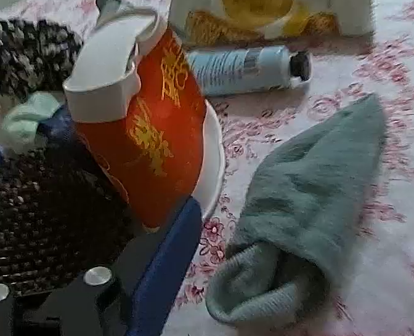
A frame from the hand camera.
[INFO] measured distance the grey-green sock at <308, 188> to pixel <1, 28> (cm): 21.5
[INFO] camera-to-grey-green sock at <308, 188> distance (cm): 13.5
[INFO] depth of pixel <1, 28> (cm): 21.5
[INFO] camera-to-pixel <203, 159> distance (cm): 17.9
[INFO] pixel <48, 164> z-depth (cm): 16.5
